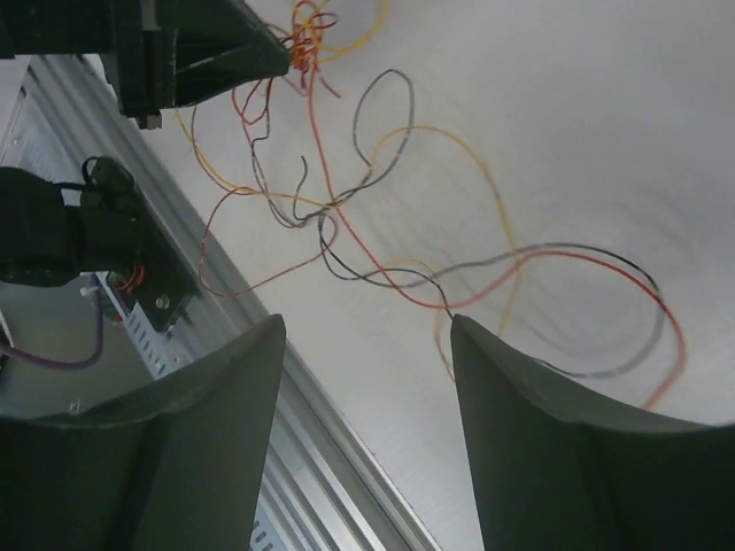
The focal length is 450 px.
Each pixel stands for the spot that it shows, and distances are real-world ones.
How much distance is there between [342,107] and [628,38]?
0.186 metres

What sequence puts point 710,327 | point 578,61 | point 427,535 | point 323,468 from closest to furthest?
point 710,327 < point 578,61 < point 427,535 < point 323,468

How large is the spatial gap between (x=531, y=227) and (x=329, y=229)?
14.8 cm

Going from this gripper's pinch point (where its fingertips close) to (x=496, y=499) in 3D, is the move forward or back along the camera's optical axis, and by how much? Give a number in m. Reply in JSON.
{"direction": "back", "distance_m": 0.053}

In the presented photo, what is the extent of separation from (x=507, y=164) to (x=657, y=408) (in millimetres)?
163

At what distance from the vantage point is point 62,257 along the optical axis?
361 millimetres

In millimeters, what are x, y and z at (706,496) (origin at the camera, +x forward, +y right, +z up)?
(41, 32, -20)

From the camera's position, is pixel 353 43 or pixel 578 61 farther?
pixel 353 43

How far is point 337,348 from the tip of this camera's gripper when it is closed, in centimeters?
19.9

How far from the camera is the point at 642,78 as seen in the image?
0.239 metres

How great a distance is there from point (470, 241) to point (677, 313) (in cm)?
12.1

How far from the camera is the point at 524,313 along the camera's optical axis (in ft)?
0.900

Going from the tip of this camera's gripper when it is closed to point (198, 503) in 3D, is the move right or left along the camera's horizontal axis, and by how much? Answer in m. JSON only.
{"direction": "left", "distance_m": 0.028}

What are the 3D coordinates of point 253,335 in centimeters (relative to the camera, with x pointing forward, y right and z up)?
(12.1, -3.2, -1.6)

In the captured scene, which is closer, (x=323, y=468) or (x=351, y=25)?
(x=351, y=25)

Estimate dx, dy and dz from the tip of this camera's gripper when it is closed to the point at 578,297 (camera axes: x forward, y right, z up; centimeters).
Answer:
(10.9, 12.3, 0.6)

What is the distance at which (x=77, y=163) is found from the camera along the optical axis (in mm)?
512

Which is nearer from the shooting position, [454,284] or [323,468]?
[454,284]

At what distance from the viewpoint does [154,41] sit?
0.615 feet

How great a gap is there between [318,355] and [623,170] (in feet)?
0.795

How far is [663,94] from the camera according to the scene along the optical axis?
0.770 feet

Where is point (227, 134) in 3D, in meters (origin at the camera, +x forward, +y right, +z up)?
(0.389, -0.124, 0.126)

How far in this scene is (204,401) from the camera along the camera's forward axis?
80 mm

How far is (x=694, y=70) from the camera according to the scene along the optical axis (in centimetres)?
22.7

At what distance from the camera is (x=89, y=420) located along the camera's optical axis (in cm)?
6.4

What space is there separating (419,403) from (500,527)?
218mm

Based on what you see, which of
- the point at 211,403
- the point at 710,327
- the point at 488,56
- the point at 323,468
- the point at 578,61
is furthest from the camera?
the point at 323,468
